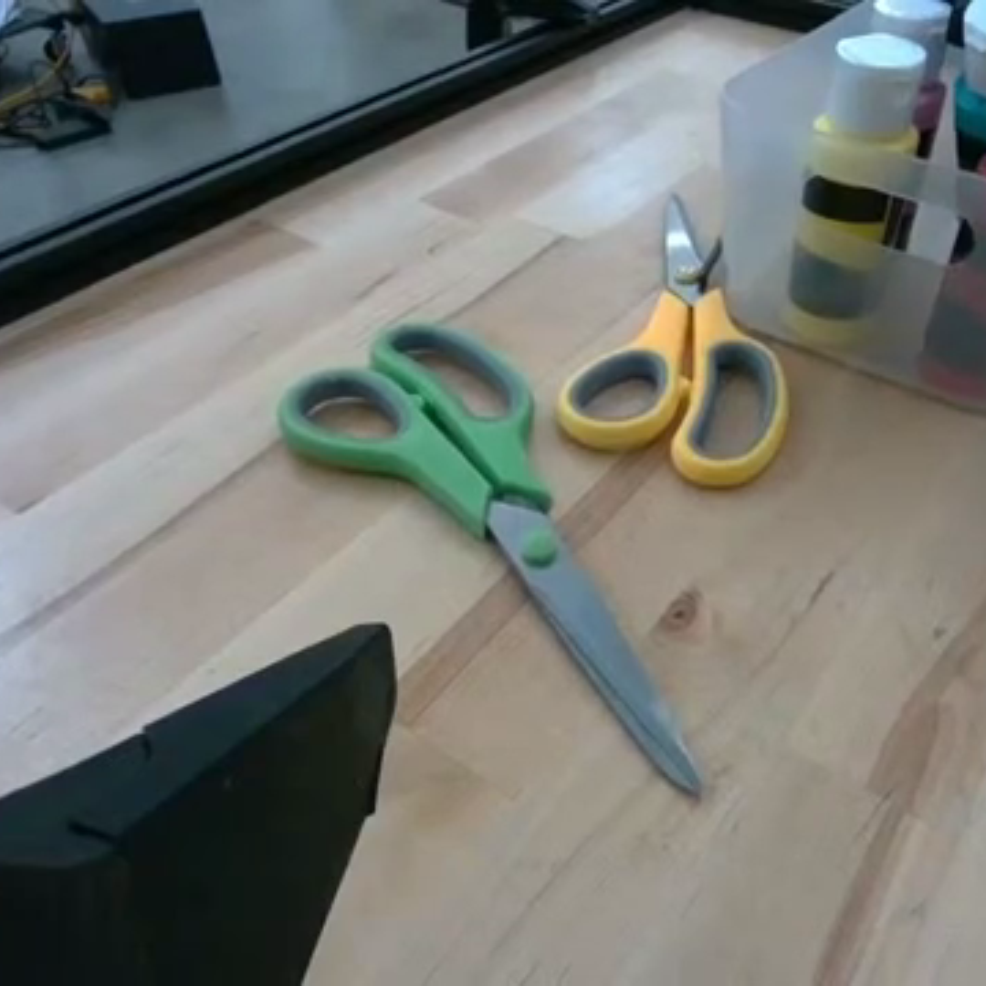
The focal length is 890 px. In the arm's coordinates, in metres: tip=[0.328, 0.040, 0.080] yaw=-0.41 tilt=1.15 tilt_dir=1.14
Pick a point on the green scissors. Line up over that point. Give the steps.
Green scissors: pixel (447, 450)
Where the gripper would land: (654, 959)
Gap right in the image ≈ -0.062 m
Gap up in the image ≈ 0.143 m
Image right, in the arm's axes = (cos(yaw), sin(yaw)) = (cos(-0.41), sin(-0.41)) = (0.917, -0.399)
Image up, in the arm's axes = (-sin(yaw), cos(yaw)) = (0.399, 0.917)
Move = gap right * image right + gap up * image up = -0.062 * (0.917, -0.399) + 0.143 * (0.399, 0.917) = (0.000, 0.156) m
Goal = tip + move = (0.328, 0.040) + (0.000, 0.156) = (0.328, 0.196) m
Distance to move = sqrt(0.000^2 + 0.156^2) = 0.156 m
Lined up already (within 0.02 m)? 0.156 >= 0.02, so no
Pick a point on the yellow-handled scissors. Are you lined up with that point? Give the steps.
Yellow-handled scissors: pixel (691, 324)
Where the gripper would land: (654, 959)
Gap right in the image ≈ 0.017 m
Gap up in the image ≈ 0.221 m
Image right, in the arm's axes = (cos(yaw), sin(yaw)) = (cos(-0.41), sin(-0.41)) = (0.917, -0.399)
Image up, in the arm's axes = (-sin(yaw), cos(yaw)) = (0.399, 0.917)
Move = gap right * image right + gap up * image up = 0.017 * (0.917, -0.399) + 0.221 * (0.399, 0.917) = (0.104, 0.196) m
Goal = tip + move = (0.328, 0.040) + (0.104, 0.196) = (0.432, 0.236) m
Distance to move = sqrt(0.104^2 + 0.196^2) = 0.222 m
Lined up (within 0.02 m)? 0.222 >= 0.02, so no
